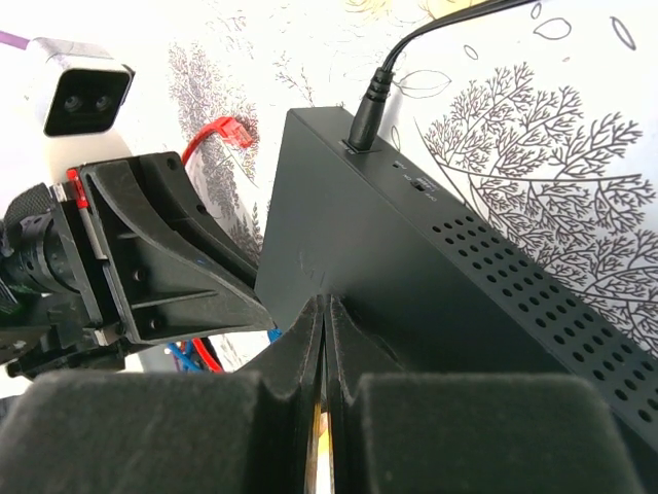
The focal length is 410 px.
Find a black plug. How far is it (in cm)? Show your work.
Pixel: (366, 122)
Edge pixels: (357, 151), (384, 70)
Apparent size = √((384 − 357)² + (151 − 70)²) = 85 px
Physical size ≈ 2.6 cm
Depth = focal length × physical size ÷ apparent size = 410 × 2.6 ÷ 85 = 12.5 cm
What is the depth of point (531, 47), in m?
0.10
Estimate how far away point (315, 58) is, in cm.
16.6
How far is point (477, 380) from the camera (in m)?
0.03
